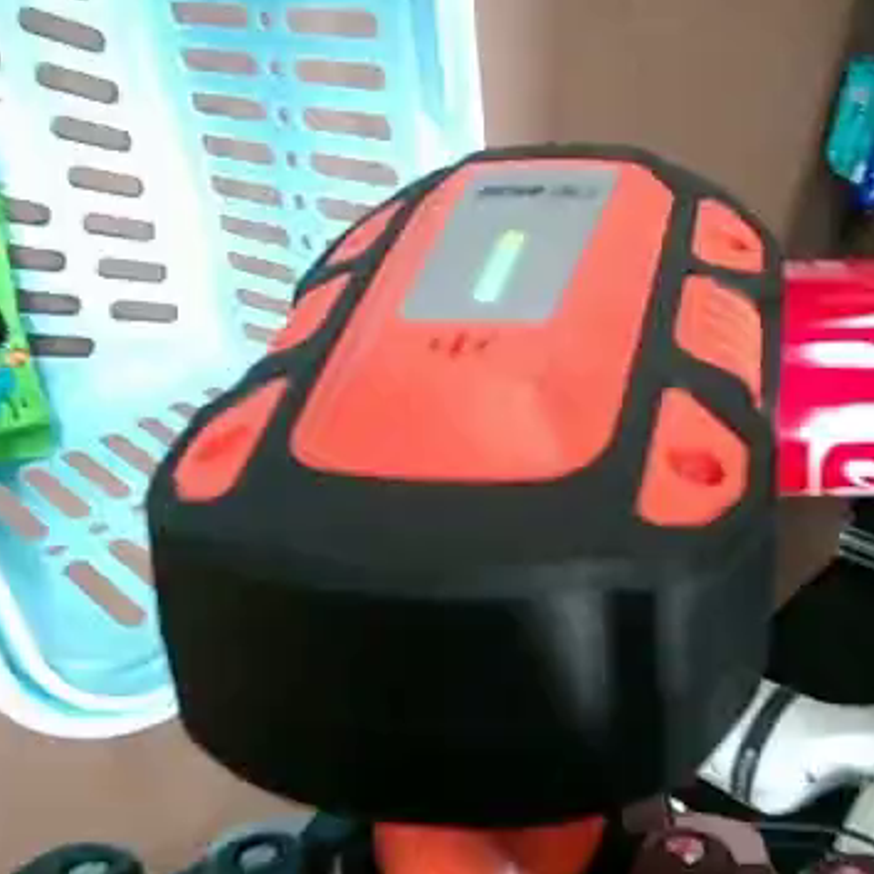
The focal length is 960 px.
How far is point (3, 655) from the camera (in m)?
0.29
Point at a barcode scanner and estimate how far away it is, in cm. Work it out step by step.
Pixel: (490, 450)
Edge pixels: (157, 477), (777, 492)
Span in pixels = √((777 - 157)² + (492 - 477)²) = 620 px
Real span ≈ 5.8 cm
Distance = focal length · real span / span in pixels = 960 · 5.8 / 620 = 9.0 cm
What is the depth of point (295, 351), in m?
0.11
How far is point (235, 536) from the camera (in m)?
0.08
